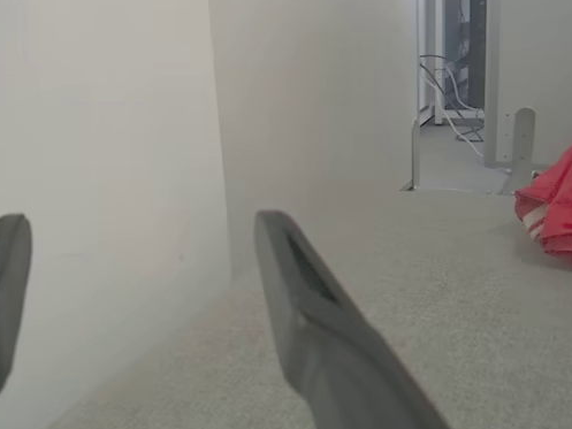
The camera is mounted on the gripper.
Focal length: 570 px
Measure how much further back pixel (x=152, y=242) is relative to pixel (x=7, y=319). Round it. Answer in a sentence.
Pixel (x=152, y=242) is farther by 0.48 m.
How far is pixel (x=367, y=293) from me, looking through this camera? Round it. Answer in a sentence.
Its depth is about 0.42 m.
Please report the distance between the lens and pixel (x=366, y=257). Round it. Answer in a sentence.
That's 0.49 m.
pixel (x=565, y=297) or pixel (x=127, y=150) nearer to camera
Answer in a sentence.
Pixel (x=565, y=297) is nearer.
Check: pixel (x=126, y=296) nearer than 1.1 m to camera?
Yep
